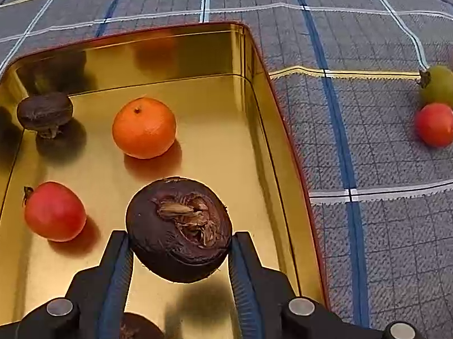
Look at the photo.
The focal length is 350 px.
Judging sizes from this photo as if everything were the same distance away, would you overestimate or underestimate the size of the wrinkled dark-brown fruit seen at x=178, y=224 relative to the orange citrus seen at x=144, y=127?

overestimate

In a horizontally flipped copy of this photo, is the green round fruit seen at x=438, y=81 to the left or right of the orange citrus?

left

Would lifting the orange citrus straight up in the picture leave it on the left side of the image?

yes

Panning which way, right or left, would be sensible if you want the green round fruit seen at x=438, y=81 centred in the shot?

right

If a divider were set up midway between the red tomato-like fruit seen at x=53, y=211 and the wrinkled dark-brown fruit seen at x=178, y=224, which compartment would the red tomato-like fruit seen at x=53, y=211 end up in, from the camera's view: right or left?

left

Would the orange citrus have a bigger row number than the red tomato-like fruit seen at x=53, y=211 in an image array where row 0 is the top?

no

